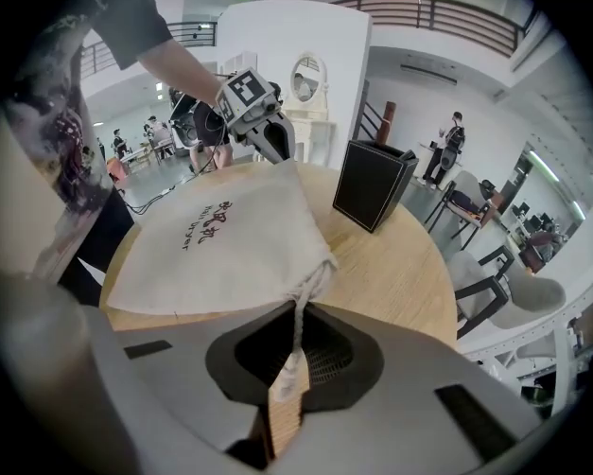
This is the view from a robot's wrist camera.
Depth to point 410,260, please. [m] 0.180 meters
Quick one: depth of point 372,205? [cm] 18.9 centimeters
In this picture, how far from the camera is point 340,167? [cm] 162.7 centimeters
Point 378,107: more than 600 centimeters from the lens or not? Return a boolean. False
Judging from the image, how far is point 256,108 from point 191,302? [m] 0.305 meters
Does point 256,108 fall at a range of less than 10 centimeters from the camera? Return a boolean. False
